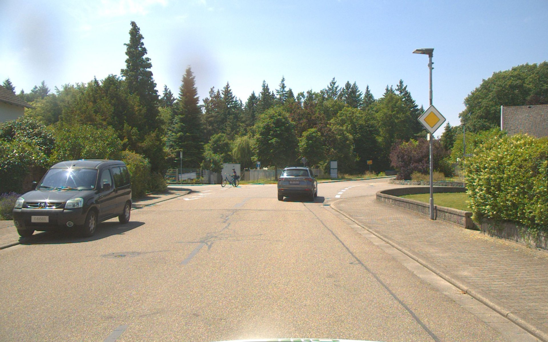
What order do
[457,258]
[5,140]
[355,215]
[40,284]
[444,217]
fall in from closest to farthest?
[40,284] → [457,258] → [444,217] → [355,215] → [5,140]

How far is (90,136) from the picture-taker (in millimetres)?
19474

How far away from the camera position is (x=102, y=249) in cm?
913

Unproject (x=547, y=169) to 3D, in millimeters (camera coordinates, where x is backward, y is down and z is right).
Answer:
(-7799, 20, 4550)

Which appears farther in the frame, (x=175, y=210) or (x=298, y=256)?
(x=175, y=210)

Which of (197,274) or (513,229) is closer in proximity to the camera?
(197,274)

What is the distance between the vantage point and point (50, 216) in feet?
32.8

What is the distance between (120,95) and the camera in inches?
1217

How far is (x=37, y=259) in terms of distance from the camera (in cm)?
817

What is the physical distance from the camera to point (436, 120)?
13.3 metres

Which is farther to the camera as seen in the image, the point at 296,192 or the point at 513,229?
the point at 296,192

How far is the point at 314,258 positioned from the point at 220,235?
3416 millimetres

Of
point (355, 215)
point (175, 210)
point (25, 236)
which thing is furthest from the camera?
point (175, 210)

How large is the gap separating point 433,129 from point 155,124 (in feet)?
86.1

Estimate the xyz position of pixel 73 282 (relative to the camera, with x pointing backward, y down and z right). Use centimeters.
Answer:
(-641, 152, -285)

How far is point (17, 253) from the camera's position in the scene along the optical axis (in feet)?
29.4

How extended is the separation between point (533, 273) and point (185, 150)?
51.5 metres

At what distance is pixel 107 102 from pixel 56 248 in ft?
74.4

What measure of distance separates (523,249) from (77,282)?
24.5 feet

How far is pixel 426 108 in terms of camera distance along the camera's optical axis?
13607 mm

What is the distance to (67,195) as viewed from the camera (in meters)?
10.6

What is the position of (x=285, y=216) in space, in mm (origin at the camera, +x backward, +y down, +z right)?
(-15077, 1501, 222)

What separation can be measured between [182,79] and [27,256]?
50.9 meters
